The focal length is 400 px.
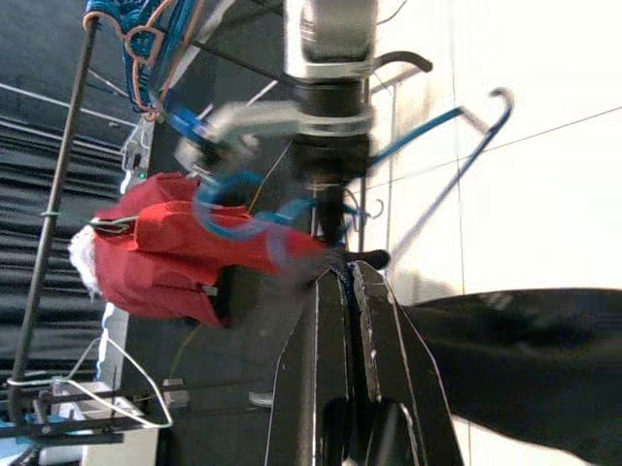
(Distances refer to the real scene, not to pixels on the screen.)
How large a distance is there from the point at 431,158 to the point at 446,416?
115.7cm

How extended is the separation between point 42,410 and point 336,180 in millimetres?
882

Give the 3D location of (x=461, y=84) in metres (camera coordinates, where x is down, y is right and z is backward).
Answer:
(-0.417, 0.417, -1.110)

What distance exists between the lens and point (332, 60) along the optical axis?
0.272 metres

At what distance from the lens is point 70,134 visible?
0.802 m

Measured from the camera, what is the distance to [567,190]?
0.858 m

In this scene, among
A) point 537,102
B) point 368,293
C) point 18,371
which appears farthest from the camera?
point 537,102

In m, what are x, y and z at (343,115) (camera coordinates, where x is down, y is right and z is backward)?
(-0.087, 0.022, -0.293)

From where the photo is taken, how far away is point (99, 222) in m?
0.802

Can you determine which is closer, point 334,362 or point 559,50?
point 334,362

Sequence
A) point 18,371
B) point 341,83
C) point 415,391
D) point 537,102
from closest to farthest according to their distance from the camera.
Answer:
point 415,391
point 341,83
point 18,371
point 537,102

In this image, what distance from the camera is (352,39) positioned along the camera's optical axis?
0.264 m

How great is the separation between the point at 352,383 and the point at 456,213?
3.446ft

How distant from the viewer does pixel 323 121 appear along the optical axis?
29.4 cm

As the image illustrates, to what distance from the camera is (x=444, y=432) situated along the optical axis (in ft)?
0.194

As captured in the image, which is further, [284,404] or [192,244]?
[192,244]

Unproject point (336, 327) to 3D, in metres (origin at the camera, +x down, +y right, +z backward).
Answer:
(0.019, 0.004, -0.076)

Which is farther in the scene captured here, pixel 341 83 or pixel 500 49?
pixel 500 49

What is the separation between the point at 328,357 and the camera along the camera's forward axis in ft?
0.232

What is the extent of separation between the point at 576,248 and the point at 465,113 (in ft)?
1.543

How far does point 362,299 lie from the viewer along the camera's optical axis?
8.4 centimetres

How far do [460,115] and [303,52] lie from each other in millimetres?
944

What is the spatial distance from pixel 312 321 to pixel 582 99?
1041 millimetres
